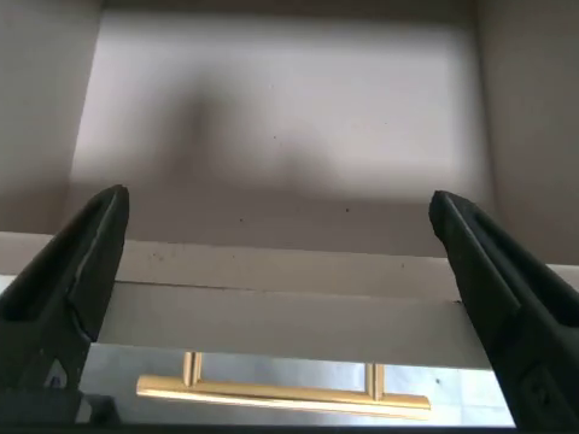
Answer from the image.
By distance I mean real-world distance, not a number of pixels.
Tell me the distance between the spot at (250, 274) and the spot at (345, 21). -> Best guess: 295 mm.
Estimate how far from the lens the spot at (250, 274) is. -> Estimated at 120 mm.
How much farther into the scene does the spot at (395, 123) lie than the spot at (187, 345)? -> My estimate is 214 mm.
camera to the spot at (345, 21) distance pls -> Roughly 341 mm.
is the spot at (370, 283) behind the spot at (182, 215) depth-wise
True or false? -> False
